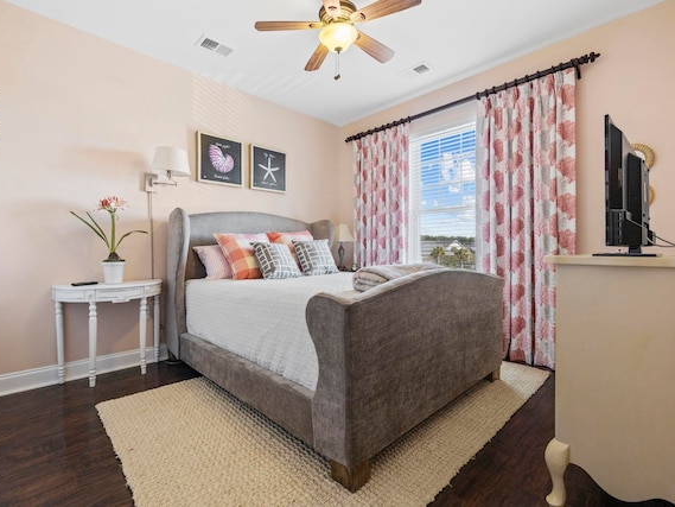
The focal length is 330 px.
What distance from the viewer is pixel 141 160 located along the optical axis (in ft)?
8.95

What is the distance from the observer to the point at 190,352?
234 cm

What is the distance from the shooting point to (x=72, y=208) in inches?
93.2

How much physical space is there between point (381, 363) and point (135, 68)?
309 centimetres

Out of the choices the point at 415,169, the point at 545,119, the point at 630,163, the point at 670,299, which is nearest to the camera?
the point at 670,299

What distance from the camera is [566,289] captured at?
3.63 feet

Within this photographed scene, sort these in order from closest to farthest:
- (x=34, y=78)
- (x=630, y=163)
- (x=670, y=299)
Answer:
(x=670, y=299), (x=630, y=163), (x=34, y=78)

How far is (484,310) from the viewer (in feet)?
6.91

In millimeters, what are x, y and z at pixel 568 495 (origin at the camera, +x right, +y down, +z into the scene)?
(876, 920, 1279)

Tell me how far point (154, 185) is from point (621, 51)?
377 centimetres

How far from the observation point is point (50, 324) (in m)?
2.26

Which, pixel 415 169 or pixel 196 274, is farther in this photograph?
pixel 415 169

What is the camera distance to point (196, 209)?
10.2 ft

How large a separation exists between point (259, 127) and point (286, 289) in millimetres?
2397

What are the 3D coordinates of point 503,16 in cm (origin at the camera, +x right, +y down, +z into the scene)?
(119, -171, 241)

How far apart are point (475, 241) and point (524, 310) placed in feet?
2.54

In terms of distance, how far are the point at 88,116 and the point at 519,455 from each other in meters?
3.51

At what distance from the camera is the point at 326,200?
437 centimetres

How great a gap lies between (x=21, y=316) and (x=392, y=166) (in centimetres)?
354

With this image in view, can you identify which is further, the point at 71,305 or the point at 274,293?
the point at 71,305

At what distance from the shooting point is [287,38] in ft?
8.46

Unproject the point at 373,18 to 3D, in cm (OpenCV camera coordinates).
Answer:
(21, -143, 200)

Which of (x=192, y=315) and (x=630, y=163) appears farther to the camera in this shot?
(x=192, y=315)
